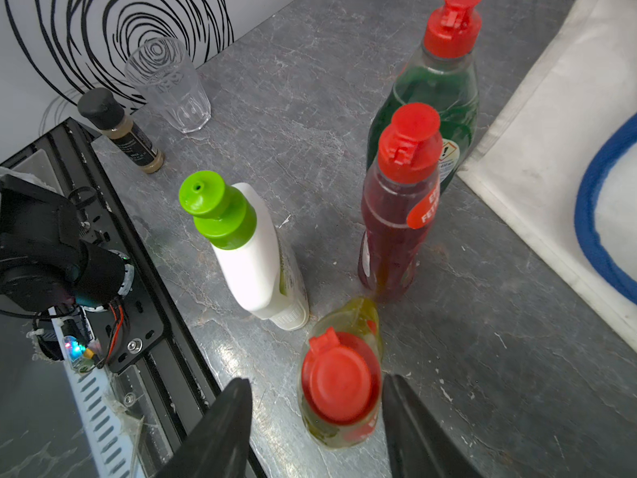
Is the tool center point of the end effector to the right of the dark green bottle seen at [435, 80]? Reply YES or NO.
NO

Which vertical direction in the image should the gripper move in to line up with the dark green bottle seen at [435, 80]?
up

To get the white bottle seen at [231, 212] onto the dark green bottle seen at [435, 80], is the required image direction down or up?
up

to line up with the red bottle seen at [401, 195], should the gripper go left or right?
right

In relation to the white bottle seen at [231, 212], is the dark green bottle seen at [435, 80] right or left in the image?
right

